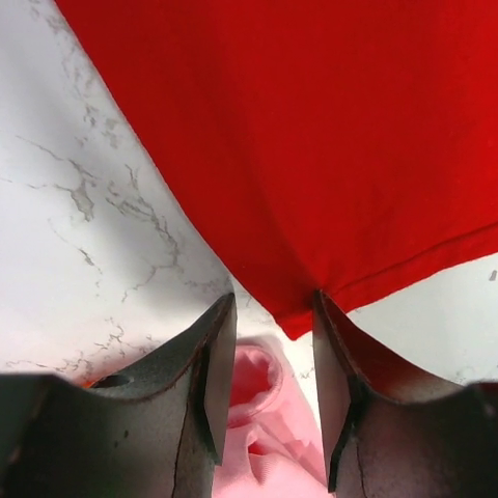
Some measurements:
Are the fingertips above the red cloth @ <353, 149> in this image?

No.

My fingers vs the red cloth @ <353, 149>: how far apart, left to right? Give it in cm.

Right by 2.3 cm.

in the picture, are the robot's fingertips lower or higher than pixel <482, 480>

Higher.

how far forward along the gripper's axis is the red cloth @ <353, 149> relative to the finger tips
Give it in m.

0.013 m.

